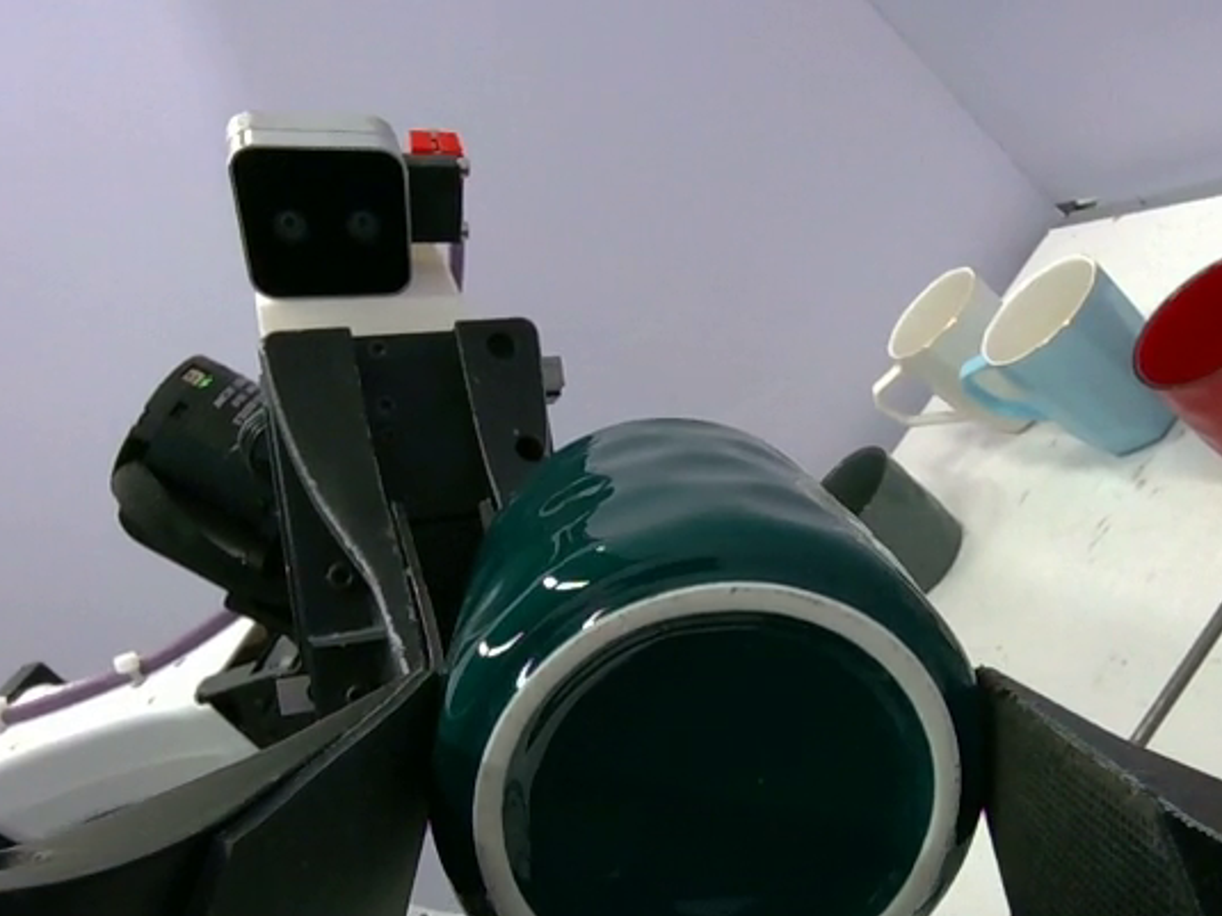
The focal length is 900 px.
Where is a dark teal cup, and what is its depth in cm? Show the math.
Location: (709, 752)
Edges: (448, 691), (980, 763)
Apparent size = √((980 - 448)² + (763 - 691)²) = 537 px
True size ≈ 7.4 cm
Depth = focal length × true size / apparent size = 900 × 7.4 / 537 = 12.4 cm
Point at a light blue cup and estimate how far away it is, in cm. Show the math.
Location: (1054, 359)
Edges: (998, 309), (1173, 418)
Apparent size = √((1173 - 998)² + (418 - 309)²) = 206 px
True size ≈ 12.6 cm
Depth = focal length × true size / apparent size = 900 × 12.6 / 206 = 55.0 cm
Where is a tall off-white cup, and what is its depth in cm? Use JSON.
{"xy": [937, 332], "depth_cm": 65.7}
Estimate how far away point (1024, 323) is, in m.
0.562
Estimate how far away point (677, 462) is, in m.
0.145
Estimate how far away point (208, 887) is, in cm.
8.1
